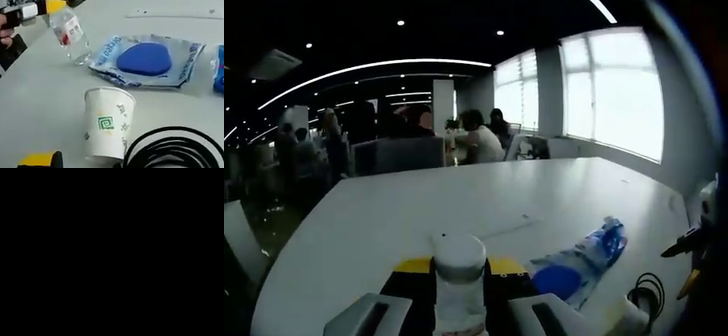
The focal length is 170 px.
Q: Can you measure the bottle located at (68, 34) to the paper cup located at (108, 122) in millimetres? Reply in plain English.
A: The vector from the bottle located at (68, 34) to the paper cup located at (108, 122) has a length of 234 mm.
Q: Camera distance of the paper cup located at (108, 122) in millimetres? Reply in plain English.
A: The photo places the paper cup located at (108, 122) at a depth of 199 mm.
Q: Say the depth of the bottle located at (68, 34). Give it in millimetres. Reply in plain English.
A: The camera sees the bottle located at (68, 34) at a depth of 356 mm.
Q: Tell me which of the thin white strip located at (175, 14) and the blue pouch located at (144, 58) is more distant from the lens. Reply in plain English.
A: Of the thin white strip located at (175, 14) and the blue pouch located at (144, 58), the one farther from the camera is the thin white strip.
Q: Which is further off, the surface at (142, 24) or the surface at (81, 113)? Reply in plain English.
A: Measured from the camera, the farther of the surface at (142, 24) and the surface at (81, 113) is the surface at (142, 24).
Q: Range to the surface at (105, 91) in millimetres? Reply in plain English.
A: Seen from the camera, the surface at (105, 91) lies at a depth of 218 mm.
